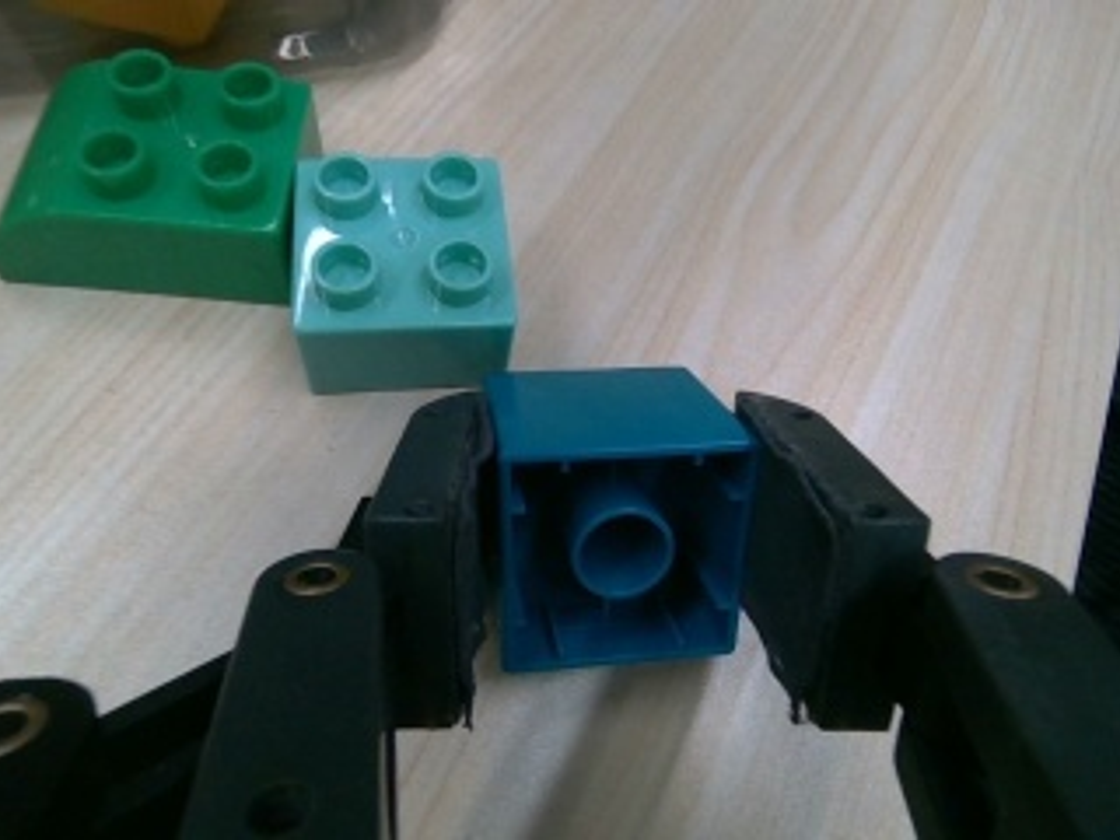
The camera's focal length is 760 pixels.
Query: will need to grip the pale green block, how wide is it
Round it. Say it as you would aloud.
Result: Three centimetres
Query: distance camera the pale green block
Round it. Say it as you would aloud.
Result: Eleven centimetres
